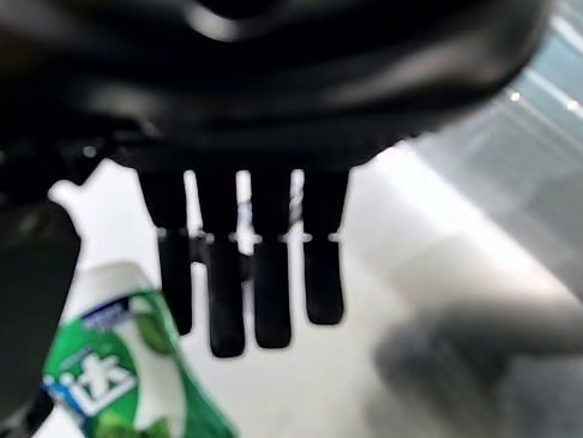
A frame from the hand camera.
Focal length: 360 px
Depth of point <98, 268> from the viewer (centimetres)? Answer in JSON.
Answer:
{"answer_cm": 11.2}
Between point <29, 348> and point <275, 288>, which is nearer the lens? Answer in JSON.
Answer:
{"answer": "point <29, 348>"}
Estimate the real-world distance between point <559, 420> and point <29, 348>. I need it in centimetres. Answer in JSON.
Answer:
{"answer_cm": 27.3}
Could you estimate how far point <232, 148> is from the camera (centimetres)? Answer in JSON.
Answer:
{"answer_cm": 6.8}
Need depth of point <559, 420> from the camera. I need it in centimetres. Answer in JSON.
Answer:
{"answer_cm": 21.6}
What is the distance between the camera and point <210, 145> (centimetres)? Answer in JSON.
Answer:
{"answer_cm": 6.7}
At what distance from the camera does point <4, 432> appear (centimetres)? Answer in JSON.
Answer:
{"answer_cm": 6.2}
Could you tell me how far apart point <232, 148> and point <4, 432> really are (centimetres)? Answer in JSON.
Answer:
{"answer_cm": 7.1}
